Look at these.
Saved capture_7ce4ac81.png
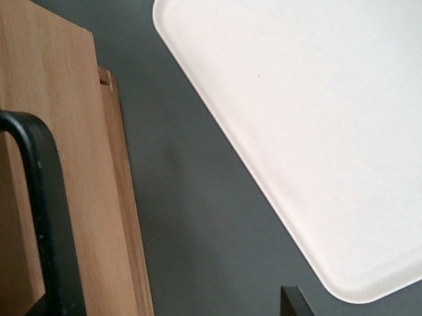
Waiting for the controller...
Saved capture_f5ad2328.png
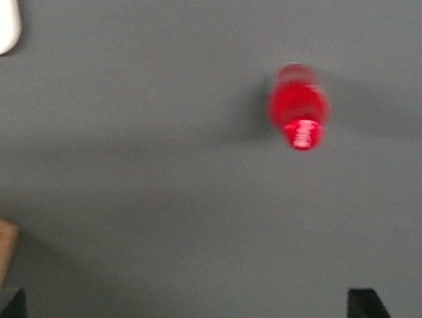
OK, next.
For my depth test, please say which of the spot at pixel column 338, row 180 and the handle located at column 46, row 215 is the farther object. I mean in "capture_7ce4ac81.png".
The spot at pixel column 338, row 180.
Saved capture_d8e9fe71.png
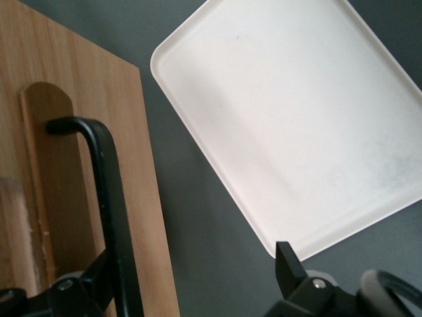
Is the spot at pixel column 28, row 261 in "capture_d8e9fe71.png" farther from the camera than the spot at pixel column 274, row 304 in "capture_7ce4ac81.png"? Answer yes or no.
No.
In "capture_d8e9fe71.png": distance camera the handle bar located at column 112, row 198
Approx. 12.3 centimeters.
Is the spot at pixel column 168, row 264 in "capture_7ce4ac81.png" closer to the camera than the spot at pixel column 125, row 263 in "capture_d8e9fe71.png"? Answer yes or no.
No.
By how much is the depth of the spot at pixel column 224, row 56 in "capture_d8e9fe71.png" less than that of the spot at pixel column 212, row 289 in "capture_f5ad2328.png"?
32.1 centimeters.
